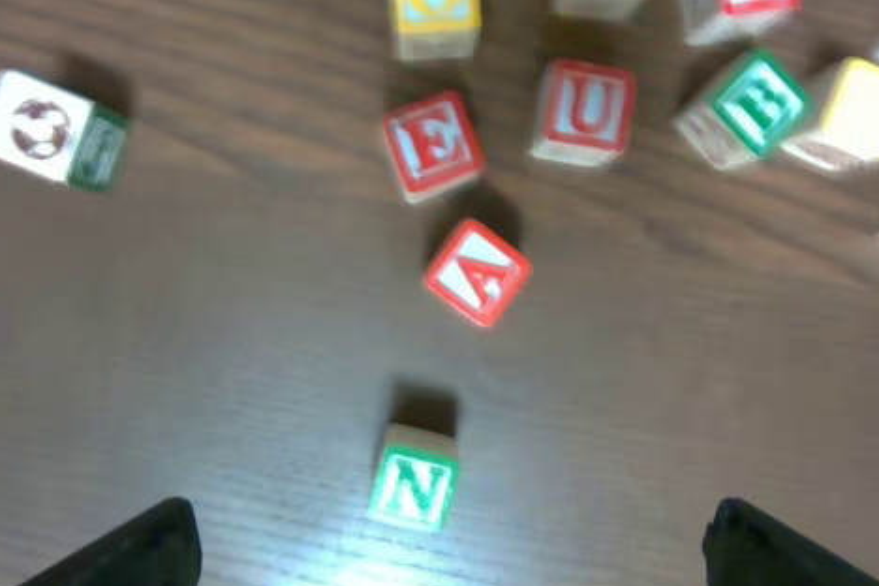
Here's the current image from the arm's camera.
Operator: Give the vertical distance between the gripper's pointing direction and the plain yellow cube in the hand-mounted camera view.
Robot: Up by 43 mm
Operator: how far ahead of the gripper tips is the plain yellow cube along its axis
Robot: About 169 mm
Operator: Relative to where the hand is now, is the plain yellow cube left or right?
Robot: Right
